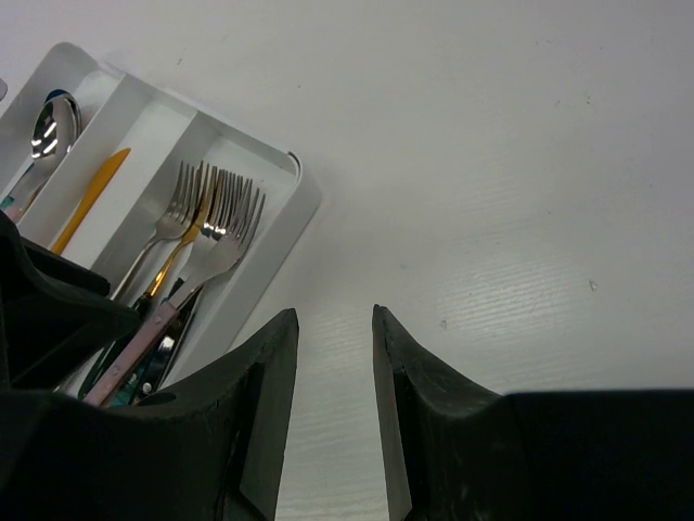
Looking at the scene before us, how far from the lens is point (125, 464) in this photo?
43mm

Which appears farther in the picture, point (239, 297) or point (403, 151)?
point (403, 151)

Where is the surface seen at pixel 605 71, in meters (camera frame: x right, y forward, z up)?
(0.172, 0.283, 0.129)

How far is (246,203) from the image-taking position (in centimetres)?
30.1

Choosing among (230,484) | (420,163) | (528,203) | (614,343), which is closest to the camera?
(230,484)

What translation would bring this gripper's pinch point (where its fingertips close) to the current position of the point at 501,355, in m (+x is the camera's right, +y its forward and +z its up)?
(0.097, 0.109, -0.036)

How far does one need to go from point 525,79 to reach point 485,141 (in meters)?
0.05

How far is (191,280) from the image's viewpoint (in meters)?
0.29

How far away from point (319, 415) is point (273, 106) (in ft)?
0.75

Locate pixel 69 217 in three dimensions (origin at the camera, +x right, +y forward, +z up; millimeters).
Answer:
(-228, 347, 38)

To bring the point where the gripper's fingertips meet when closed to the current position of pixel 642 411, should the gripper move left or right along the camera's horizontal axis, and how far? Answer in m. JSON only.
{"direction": "right", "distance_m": 0.028}

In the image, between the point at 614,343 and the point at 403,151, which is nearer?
the point at 614,343

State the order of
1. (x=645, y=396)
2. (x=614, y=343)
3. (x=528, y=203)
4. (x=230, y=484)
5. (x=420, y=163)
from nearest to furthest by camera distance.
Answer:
(x=645, y=396) < (x=230, y=484) < (x=614, y=343) < (x=528, y=203) < (x=420, y=163)

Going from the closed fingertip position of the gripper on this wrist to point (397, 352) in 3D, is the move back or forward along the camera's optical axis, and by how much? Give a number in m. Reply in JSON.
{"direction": "back", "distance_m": 0.048}

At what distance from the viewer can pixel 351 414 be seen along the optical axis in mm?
269

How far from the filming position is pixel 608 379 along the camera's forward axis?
0.24 meters

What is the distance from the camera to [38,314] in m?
0.18

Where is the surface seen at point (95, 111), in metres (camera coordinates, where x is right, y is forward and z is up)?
(-0.219, 0.366, 0.131)

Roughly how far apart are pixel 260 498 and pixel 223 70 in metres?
0.35

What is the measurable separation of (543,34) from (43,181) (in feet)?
1.32

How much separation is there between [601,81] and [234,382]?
12.24 inches

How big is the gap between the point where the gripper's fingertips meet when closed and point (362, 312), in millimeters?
134

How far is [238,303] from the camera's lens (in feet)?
0.91

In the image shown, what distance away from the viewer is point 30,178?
34.9cm

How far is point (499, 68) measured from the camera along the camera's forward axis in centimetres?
30.0

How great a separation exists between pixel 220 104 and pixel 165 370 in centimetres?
20.9
